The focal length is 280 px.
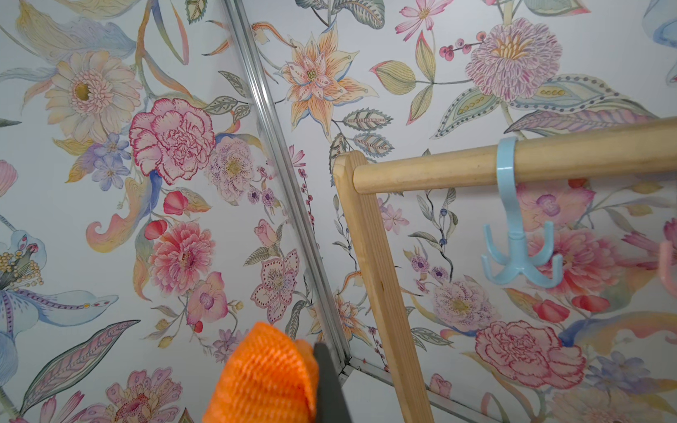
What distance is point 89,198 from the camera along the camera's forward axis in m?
0.40

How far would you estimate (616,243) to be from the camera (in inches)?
16.17

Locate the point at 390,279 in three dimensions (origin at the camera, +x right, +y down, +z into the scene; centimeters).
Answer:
(5.8, 7.3, 33.4)

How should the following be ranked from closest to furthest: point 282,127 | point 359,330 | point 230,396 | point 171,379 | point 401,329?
point 230,396, point 401,329, point 171,379, point 282,127, point 359,330

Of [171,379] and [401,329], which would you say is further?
[171,379]

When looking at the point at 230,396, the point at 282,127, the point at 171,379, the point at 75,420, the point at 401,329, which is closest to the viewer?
the point at 230,396

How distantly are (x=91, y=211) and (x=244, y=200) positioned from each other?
278 millimetres

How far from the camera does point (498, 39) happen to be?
1.267ft

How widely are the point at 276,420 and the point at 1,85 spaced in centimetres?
55.3

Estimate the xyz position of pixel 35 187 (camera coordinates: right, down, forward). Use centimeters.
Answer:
(-43.5, -3.1, 35.1)

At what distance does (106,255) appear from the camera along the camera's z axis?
1.363ft

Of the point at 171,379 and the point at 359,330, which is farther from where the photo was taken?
the point at 359,330

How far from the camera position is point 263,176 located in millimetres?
653

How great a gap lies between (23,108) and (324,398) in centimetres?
54.6

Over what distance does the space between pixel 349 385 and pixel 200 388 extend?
15.10 inches

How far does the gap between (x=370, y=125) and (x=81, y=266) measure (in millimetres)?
533

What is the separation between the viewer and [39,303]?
35.5cm

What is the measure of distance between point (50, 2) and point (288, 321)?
0.72 meters

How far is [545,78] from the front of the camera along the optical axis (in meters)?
0.38

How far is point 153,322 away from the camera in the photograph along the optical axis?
18.48 inches

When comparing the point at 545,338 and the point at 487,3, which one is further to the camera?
the point at 545,338

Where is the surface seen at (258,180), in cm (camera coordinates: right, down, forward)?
(-19.3, -7.0, 64.3)

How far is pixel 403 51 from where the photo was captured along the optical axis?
1.487 feet
